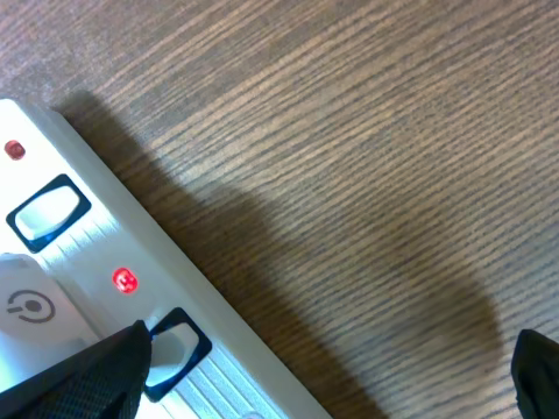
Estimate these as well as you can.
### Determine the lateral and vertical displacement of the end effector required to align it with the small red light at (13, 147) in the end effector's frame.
left: 4 in, up: 2 in

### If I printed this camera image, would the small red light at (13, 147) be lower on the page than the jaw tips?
no

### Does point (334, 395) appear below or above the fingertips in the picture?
below

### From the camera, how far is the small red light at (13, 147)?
4 in

